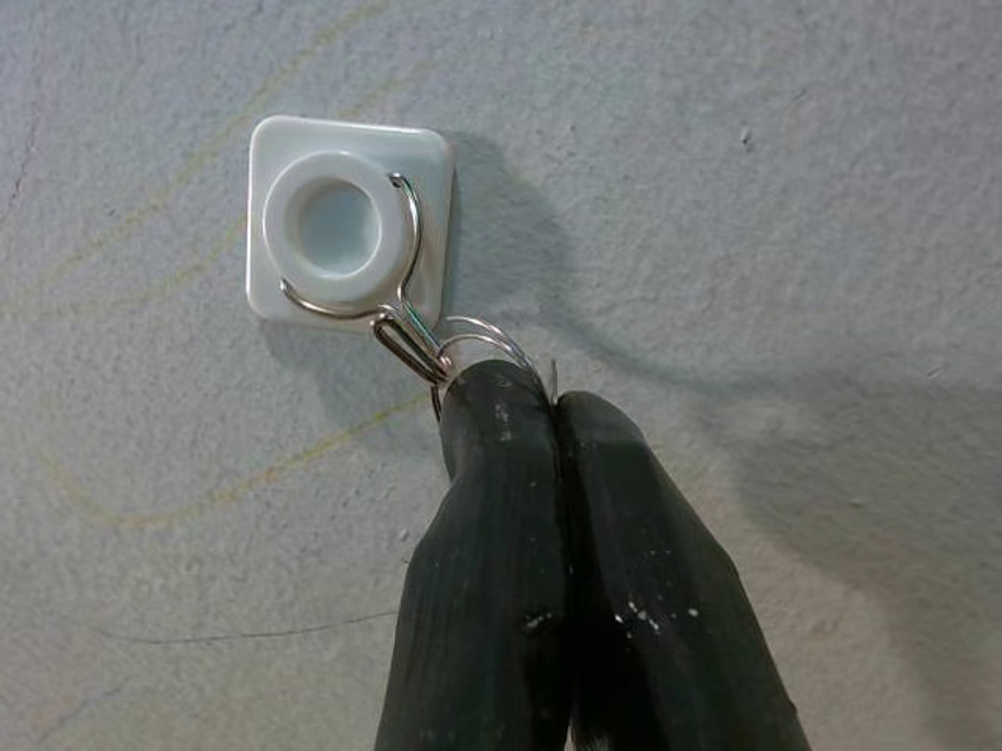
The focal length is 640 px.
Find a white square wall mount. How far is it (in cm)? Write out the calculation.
Position in the image: (329, 230)
Opposite edges: (337, 329), (354, 125)
Span in the image = √((354 - 337)² + (329 - 125)²) = 205 px
Physical span ≈ 4.3 cm
Distance from the camera = focal length × physical span / span in the image = 640 × 4.3 / 205 = 13.4 cm
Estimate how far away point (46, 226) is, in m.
0.145
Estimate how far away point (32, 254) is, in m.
0.146
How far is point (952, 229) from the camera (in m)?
0.129
